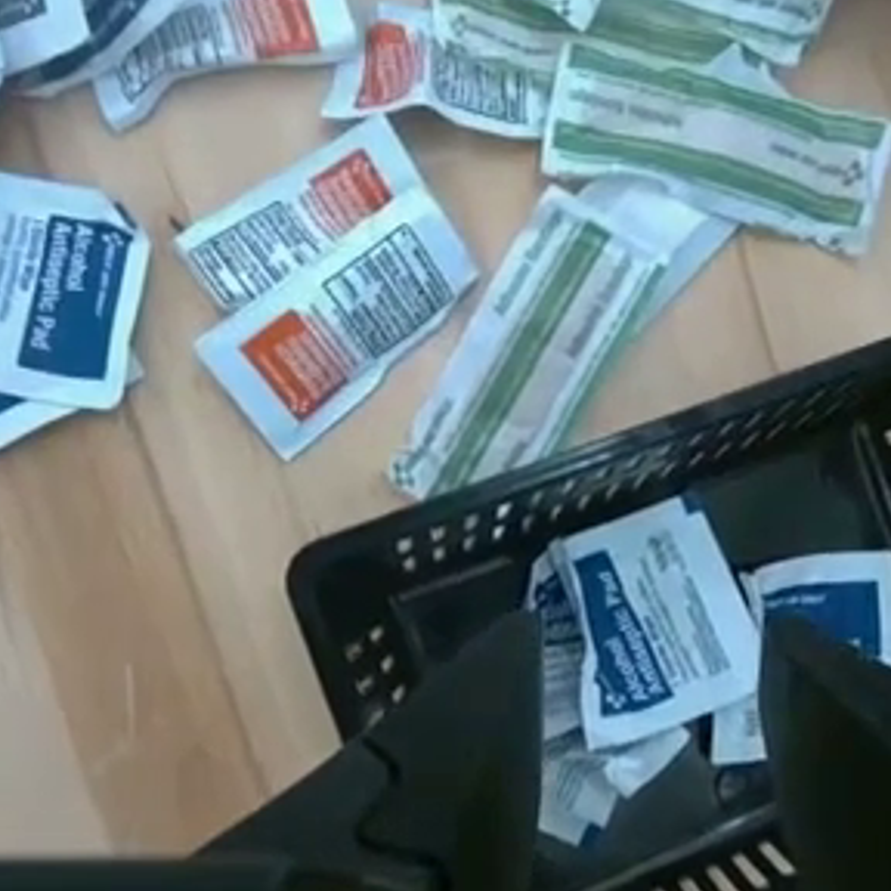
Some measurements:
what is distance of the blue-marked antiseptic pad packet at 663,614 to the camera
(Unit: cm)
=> 22.9 centimeters.
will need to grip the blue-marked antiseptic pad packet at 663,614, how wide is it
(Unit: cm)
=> 3.8 centimeters.
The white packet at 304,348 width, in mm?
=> 29 millimeters.
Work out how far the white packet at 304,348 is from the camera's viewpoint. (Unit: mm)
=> 229 millimeters.
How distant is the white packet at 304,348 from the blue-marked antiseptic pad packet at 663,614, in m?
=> 0.102 meters.
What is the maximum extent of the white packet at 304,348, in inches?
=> 2.6 inches.
